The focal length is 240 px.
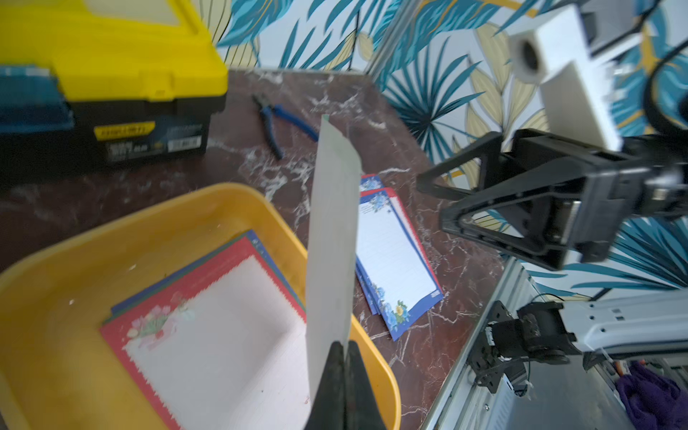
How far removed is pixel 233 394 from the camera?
0.266m

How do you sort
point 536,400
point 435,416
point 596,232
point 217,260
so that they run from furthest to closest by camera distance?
point 536,400, point 435,416, point 217,260, point 596,232

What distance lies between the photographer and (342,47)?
27.60 inches

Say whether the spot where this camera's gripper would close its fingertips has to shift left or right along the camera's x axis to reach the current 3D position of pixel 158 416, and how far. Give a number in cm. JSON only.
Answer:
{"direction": "left", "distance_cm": 17.9}

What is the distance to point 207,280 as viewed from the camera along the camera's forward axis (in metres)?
0.305

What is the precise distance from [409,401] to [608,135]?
1.280 ft

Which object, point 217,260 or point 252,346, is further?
point 217,260

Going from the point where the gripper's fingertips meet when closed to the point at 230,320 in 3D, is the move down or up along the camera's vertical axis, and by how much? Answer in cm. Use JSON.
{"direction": "down", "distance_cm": 7.3}

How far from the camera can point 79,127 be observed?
9.56 inches

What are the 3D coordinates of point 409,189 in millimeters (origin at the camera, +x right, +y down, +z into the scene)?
(172, -60, 627)

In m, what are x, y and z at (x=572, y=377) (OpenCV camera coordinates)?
(0.557, 0.373, 0.585)

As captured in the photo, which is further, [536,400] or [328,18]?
[328,18]

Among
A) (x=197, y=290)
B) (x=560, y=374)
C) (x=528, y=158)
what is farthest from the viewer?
(x=560, y=374)

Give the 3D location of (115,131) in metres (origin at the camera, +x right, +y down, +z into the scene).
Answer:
(-0.254, -0.085, 0.267)

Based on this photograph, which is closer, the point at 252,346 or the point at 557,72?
the point at 557,72

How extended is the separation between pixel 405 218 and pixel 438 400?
319 millimetres

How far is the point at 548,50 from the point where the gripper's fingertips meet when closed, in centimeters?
18.7

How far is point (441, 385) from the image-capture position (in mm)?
409

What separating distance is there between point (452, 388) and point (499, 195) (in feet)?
1.332

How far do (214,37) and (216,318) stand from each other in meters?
0.496

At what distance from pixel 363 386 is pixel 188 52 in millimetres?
317

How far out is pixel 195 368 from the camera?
0.261 meters

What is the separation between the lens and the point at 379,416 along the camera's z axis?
2.40 inches

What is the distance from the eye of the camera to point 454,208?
16.2cm

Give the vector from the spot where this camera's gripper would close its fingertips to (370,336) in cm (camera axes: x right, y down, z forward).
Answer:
(4.3, 13.4, 29.2)

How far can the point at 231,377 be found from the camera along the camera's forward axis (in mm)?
273

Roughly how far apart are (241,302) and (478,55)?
0.773 meters
